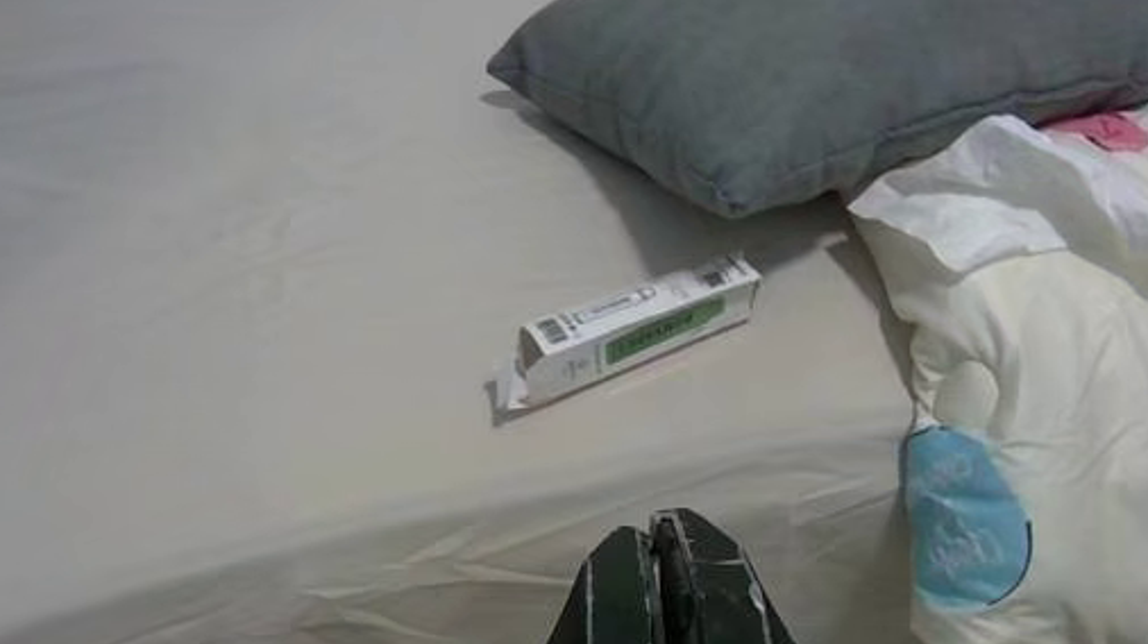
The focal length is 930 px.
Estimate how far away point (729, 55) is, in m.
0.48
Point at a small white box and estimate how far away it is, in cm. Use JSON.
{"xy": [627, 332], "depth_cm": 48.3}
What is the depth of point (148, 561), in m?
0.47
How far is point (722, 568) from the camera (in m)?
0.09
